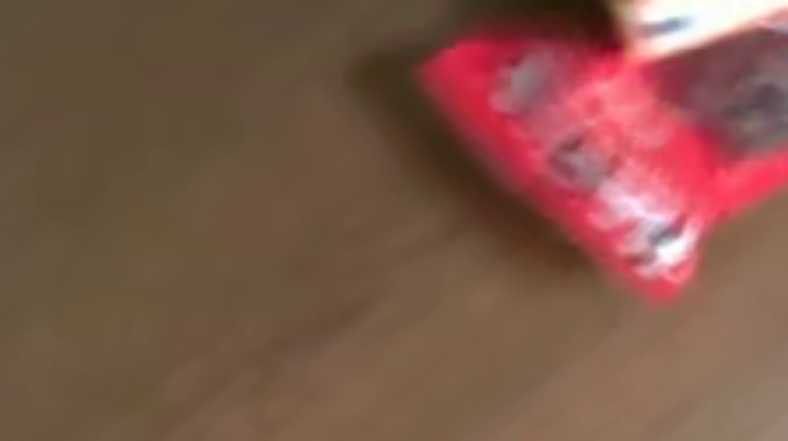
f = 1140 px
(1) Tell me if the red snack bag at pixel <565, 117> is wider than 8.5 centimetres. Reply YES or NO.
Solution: NO.
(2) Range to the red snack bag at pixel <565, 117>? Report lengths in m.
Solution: 0.389 metres.
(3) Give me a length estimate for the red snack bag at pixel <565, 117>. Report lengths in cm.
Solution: 10.4 centimetres.
